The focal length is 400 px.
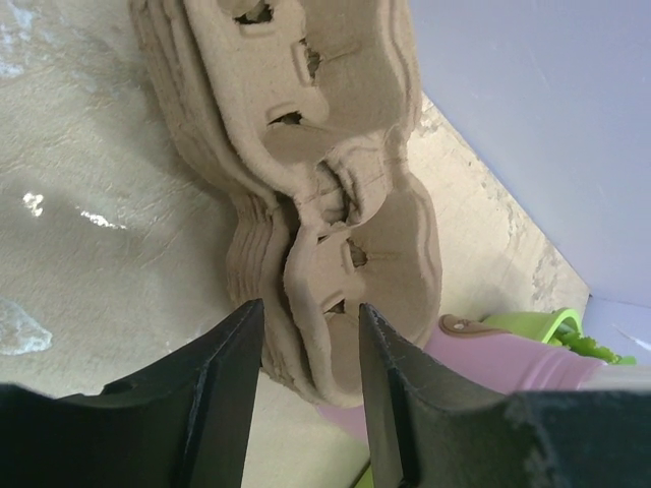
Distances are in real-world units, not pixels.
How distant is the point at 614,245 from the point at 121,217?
21.42 inches

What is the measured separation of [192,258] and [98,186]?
5.8 centimetres

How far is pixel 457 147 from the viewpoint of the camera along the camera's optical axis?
36.5 cm

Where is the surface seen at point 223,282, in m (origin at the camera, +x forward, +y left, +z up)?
(0.227, 0.062, -0.020)

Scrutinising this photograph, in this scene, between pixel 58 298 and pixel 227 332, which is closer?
pixel 227 332

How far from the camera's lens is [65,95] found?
0.552ft

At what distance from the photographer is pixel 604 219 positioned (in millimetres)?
434

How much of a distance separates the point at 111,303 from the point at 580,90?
0.321 metres

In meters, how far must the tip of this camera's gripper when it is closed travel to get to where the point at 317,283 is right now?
0.078

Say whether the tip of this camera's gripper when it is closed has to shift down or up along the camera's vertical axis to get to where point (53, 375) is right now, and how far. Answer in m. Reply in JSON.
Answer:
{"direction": "down", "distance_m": 0.034}

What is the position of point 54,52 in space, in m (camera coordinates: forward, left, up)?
(0.164, 0.116, 0.082)

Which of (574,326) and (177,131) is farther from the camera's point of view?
(574,326)

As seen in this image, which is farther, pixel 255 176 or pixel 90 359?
pixel 90 359

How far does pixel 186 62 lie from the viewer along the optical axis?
0.126 meters

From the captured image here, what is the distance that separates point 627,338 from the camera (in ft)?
2.240

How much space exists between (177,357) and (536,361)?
0.178 meters

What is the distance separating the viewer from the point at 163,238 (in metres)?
0.202

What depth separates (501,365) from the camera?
203mm

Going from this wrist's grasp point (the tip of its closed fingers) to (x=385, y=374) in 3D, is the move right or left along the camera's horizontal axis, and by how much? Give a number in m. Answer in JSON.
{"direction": "right", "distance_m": 0.019}

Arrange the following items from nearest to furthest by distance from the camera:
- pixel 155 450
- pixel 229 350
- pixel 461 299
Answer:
pixel 155 450 → pixel 229 350 → pixel 461 299

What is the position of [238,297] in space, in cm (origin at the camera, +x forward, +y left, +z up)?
(20.4, 4.8, -2.6)

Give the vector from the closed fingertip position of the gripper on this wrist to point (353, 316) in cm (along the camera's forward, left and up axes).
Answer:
(9.1, -2.1, -1.7)

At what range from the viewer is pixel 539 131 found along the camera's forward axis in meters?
0.327

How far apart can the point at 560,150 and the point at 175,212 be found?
320 millimetres

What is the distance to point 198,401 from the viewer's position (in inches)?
2.80

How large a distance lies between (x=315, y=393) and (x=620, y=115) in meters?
0.286

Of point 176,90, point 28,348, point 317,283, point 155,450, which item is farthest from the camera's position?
point 317,283
